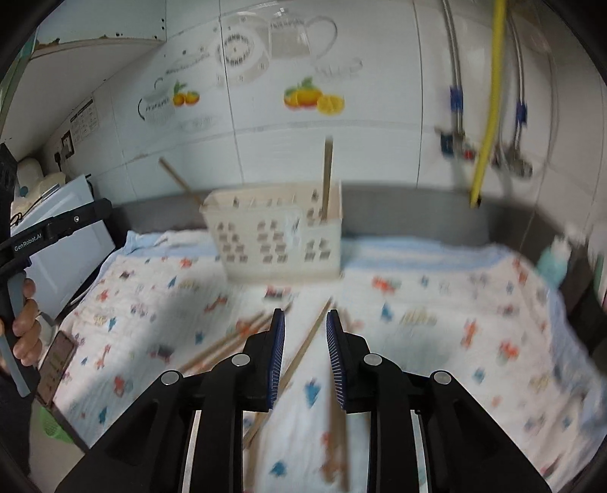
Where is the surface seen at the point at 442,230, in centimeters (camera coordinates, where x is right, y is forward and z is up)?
(27.3, 39.6, 5.3)

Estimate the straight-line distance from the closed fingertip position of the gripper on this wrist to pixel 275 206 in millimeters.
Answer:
187

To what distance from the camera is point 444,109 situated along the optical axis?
0.918ft

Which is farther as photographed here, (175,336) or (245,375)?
(175,336)

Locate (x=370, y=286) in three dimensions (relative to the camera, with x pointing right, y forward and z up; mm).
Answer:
(105, 351, -44)

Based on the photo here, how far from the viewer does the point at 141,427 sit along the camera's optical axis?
43 millimetres

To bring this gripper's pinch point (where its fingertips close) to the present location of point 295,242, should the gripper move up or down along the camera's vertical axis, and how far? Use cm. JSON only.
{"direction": "up", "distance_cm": 5.7}

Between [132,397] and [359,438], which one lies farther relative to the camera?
[132,397]

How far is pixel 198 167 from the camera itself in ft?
1.39

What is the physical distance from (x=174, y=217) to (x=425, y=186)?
1.760ft

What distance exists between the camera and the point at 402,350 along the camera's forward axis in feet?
0.84

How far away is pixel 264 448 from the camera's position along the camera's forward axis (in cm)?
17.9

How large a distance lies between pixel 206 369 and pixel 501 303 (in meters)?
0.46

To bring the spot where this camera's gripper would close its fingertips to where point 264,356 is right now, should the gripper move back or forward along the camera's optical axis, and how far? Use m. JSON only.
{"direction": "back", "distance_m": 0.046}

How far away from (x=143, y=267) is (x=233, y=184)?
0.28 metres

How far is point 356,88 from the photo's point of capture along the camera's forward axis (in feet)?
0.97

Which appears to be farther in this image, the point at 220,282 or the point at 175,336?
the point at 220,282

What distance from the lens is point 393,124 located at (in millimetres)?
321

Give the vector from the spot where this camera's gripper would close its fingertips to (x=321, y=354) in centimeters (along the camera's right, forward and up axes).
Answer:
(2.2, 13.8, -8.1)

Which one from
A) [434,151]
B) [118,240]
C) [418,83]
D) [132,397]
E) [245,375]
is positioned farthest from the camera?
[118,240]

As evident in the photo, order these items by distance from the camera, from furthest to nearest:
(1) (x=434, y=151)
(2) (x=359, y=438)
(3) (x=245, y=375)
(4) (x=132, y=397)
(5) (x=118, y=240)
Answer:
(5) (x=118, y=240), (1) (x=434, y=151), (4) (x=132, y=397), (2) (x=359, y=438), (3) (x=245, y=375)

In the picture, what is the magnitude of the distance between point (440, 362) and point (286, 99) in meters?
0.45

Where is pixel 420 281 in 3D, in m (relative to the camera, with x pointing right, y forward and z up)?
(0.190, 0.344, -0.039)

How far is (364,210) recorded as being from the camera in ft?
1.32

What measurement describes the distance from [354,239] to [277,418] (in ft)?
1.09

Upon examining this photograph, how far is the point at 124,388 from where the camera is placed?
8.67 inches

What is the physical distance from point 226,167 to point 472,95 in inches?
19.04
